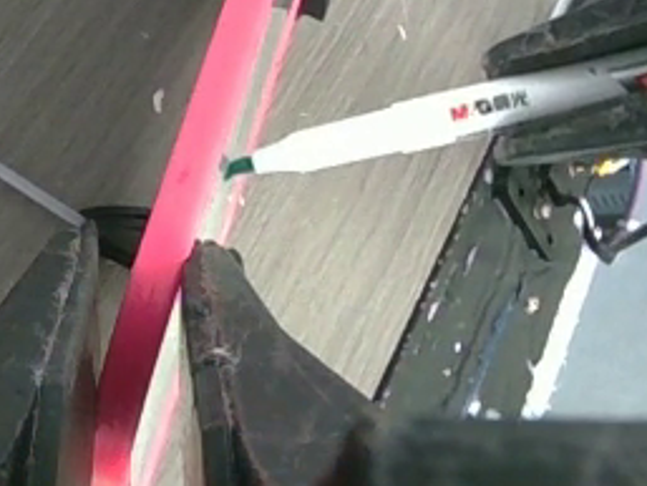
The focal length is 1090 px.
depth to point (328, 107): 53.4 centimetres
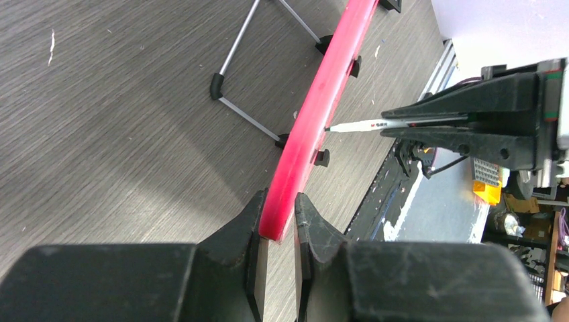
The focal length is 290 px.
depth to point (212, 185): 28.9 centimetres
